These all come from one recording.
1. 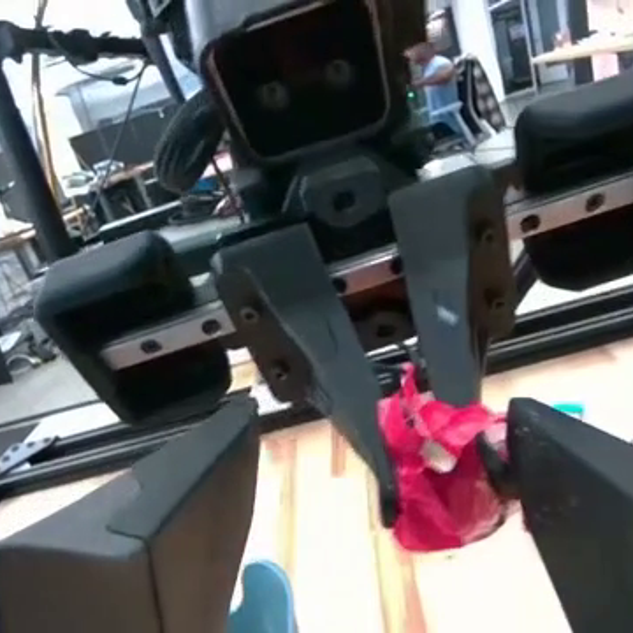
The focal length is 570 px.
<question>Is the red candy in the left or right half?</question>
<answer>Right.</answer>
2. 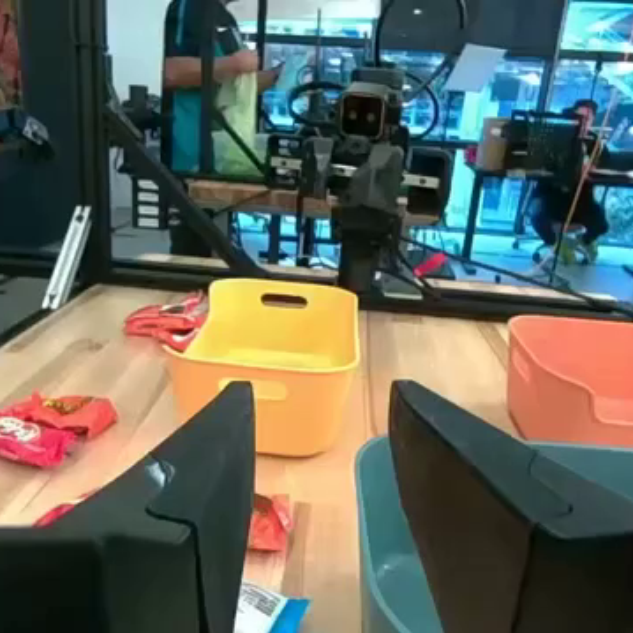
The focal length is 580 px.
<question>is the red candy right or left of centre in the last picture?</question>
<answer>Left.</answer>
